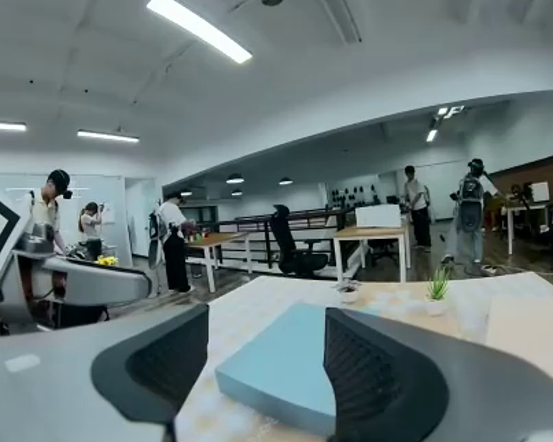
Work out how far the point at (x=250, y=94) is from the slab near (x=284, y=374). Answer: Just about 390 cm.
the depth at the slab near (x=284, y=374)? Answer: I'd estimate 31 cm.
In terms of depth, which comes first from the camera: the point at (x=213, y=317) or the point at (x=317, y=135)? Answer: The point at (x=213, y=317), by the look of it.
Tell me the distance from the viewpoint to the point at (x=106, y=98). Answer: Somewhere near 292 cm.
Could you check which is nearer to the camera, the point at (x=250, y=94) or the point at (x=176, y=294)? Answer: The point at (x=176, y=294) is closest.
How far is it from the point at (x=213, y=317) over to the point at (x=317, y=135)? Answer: 277 cm or so.
